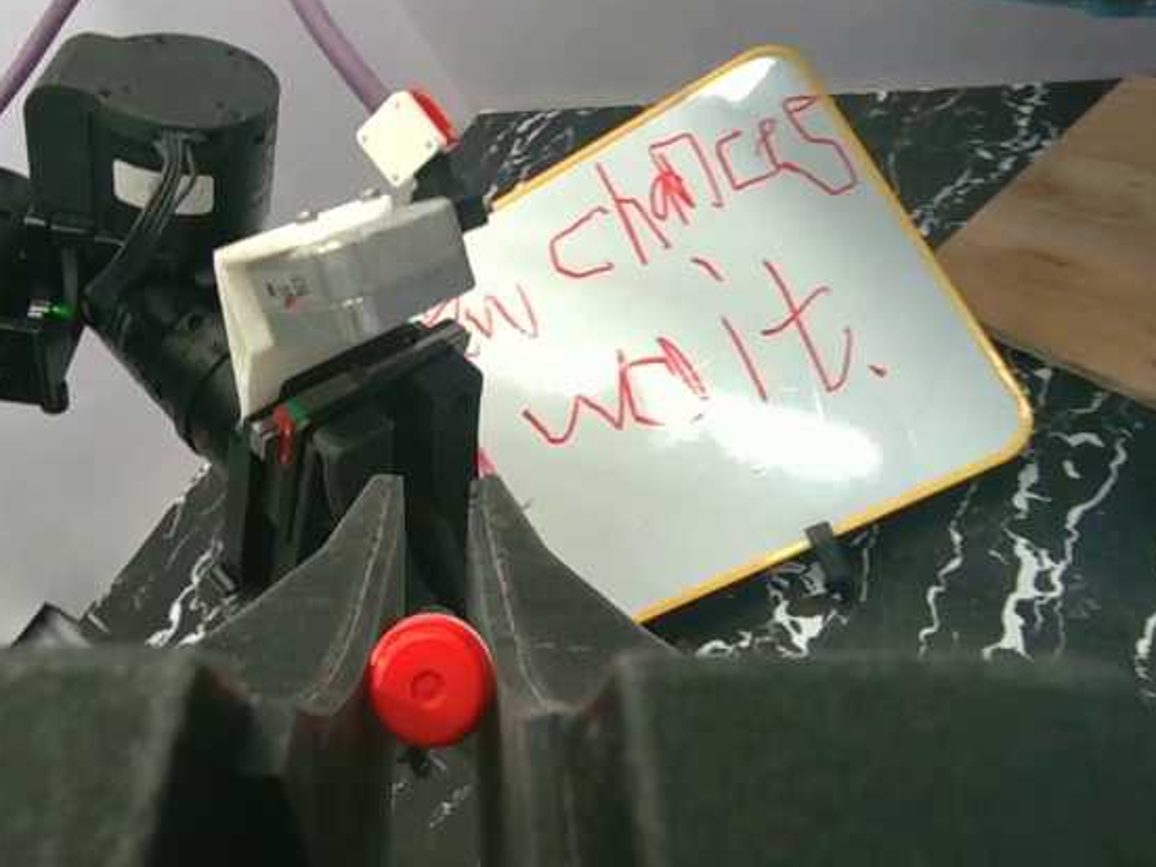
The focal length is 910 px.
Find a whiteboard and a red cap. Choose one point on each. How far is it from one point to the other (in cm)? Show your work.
Whiteboard: pixel (752, 385), depth ≈ 52.4 cm
Red cap: pixel (431, 668), depth ≈ 8.4 cm
Difference across the image ≈ 17.8 cm
Depth difference = 52.4 − 8.4 = 44.0 cm
Straight-line distance = √(difference across the image² + depth difference²) = √(17.8² + 44.0²) = 47.5 cm
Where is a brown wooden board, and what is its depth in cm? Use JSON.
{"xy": [1123, 263], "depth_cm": 52.5}
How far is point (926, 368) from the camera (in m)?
0.490
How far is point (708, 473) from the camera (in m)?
0.525
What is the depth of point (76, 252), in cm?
27.4
